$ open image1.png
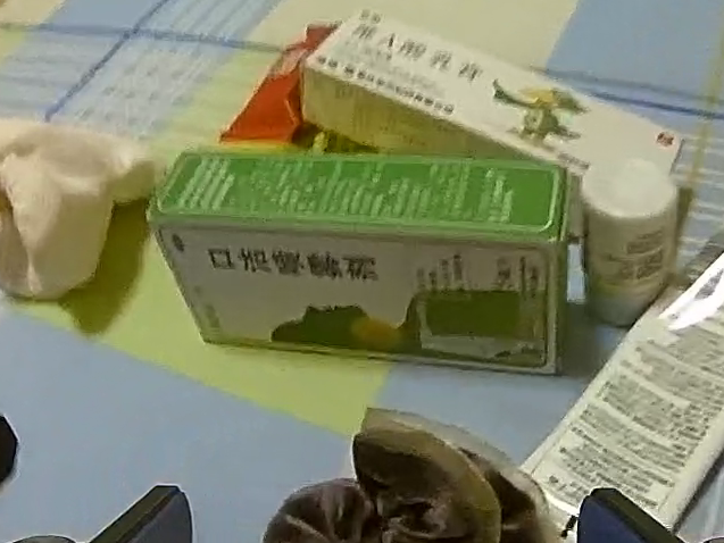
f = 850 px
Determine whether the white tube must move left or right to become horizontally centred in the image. left
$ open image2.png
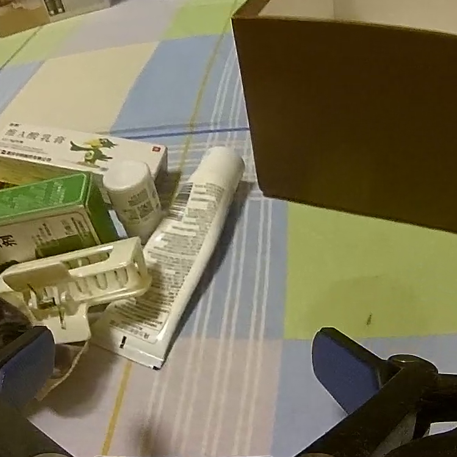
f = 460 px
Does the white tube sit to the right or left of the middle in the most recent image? left
